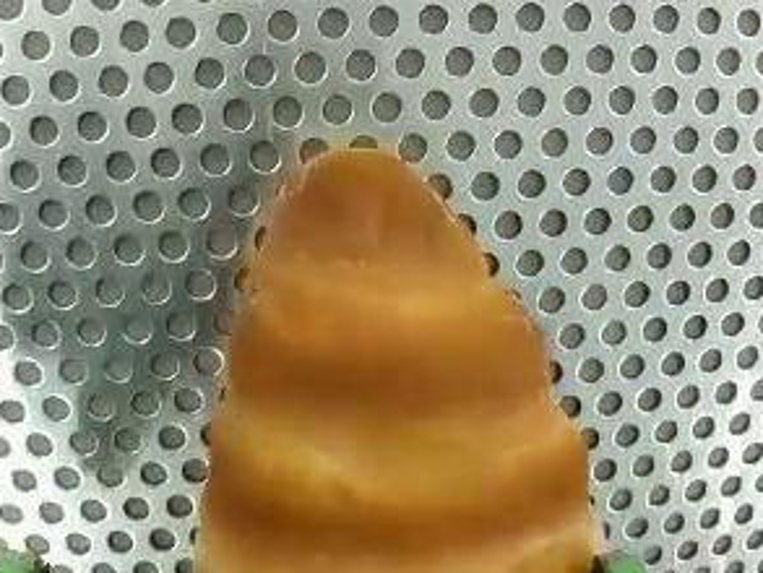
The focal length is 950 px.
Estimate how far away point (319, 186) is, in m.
0.134
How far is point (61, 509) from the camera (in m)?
0.169
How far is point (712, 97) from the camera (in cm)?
15.5
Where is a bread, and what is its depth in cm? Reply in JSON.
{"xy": [394, 509], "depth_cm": 12.7}
